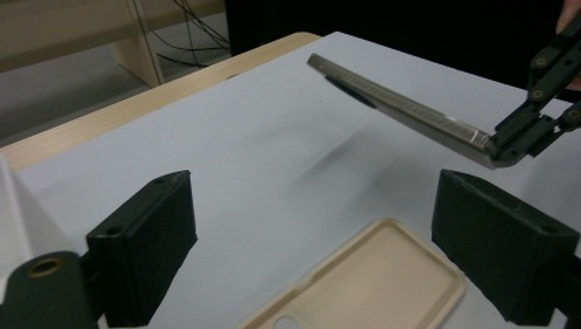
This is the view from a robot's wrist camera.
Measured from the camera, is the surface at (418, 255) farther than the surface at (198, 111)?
no
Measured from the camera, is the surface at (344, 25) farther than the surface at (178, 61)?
no
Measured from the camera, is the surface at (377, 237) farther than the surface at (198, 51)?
no
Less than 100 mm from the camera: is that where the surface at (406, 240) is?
no
